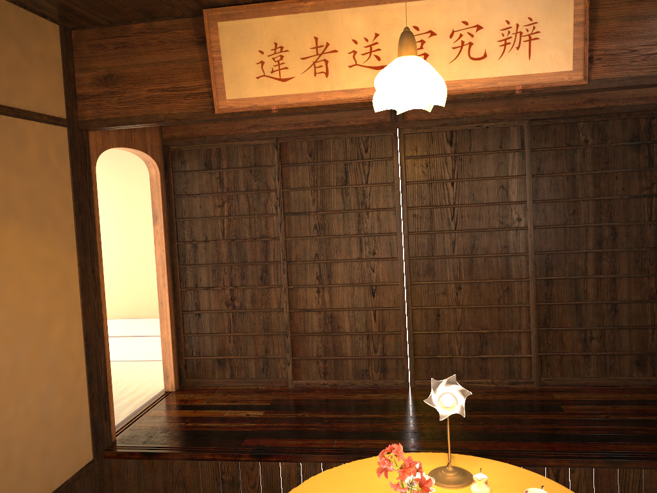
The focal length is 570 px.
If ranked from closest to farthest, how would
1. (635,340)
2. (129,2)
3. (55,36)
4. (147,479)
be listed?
(129,2) < (55,36) < (147,479) < (635,340)

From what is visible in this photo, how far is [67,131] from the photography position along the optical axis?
3.35 metres

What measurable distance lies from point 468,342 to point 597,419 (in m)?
1.02

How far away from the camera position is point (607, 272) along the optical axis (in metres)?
4.20

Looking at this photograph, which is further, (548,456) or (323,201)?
(323,201)

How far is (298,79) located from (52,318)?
1.90 meters

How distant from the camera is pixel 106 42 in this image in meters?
3.40

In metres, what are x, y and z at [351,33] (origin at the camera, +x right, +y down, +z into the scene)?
(0.12, -1.07, 3.09)

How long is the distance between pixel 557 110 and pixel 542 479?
2.68 metres

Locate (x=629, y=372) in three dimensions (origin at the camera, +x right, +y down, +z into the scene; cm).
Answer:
(223, 106, 422)

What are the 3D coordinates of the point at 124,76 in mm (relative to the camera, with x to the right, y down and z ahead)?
(-1216, -915, 3396)

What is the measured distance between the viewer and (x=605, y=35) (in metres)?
2.97

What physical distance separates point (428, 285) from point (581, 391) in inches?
52.4

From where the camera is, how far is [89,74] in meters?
3.43

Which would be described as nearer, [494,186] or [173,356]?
[494,186]

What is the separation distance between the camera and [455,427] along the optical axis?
3639mm

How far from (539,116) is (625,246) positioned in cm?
115

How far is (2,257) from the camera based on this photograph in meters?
2.79

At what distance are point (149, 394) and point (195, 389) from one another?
36 centimetres

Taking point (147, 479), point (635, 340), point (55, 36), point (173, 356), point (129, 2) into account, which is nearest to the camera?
point (129, 2)

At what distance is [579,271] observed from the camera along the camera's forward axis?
423cm

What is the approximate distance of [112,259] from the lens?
7.87 meters

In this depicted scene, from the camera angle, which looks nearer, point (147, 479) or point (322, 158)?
point (147, 479)
